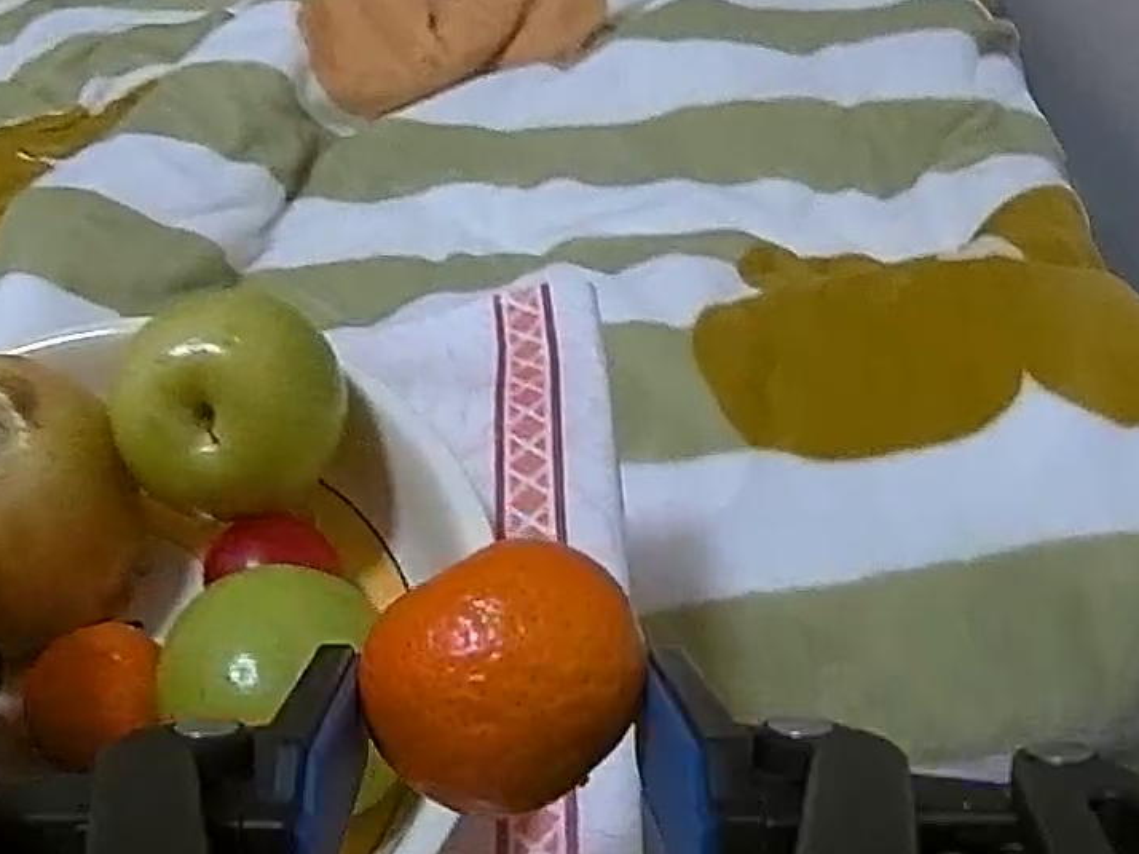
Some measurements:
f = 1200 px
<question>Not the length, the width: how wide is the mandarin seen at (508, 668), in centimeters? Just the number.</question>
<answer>3.3</answer>
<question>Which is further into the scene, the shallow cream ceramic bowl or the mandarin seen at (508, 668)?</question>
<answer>shallow cream ceramic bowl</answer>
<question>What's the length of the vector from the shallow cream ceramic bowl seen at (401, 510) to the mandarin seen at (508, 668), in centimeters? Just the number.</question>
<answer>15.7</answer>
